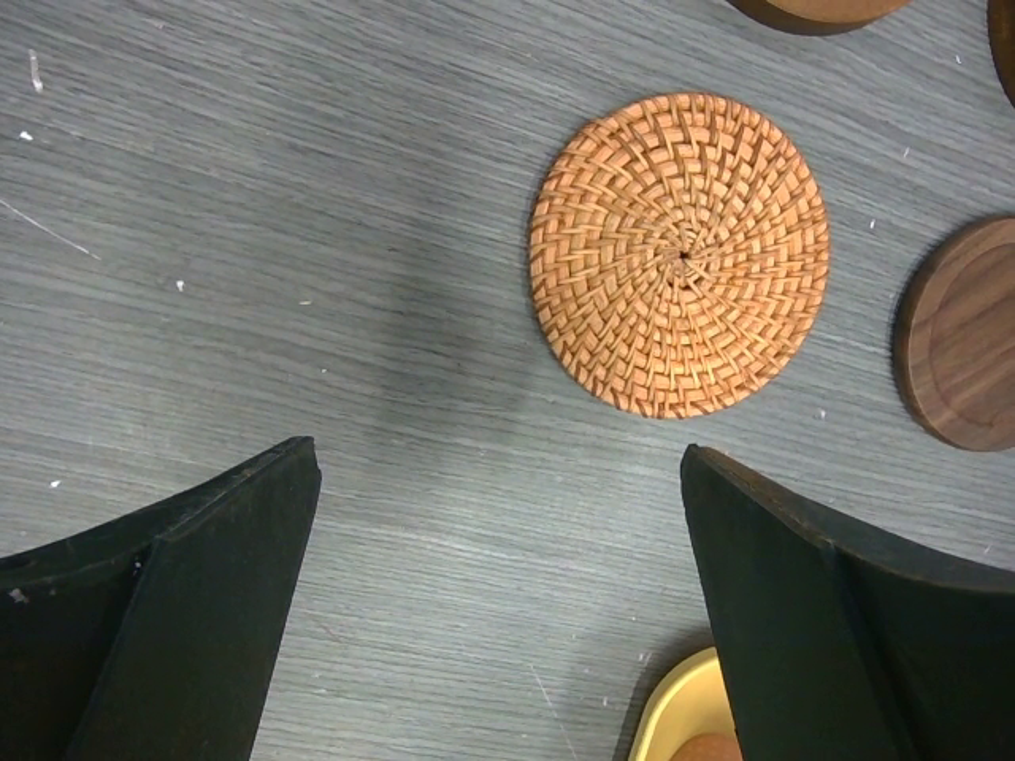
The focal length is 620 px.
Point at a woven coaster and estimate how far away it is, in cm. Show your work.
Location: (677, 265)
Endpoints: (679, 94), (679, 417)
Size in the image = 417 - 94 = 323 px
Actual size: about 10.6 cm
Distance = focal length * actual size / size in the image = 620 * 10.6 / 323 = 20.3 cm
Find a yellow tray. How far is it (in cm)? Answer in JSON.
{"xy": [689, 704], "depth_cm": 23.1}
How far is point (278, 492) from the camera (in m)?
0.12
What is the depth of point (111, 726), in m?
0.07
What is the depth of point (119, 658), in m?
0.07
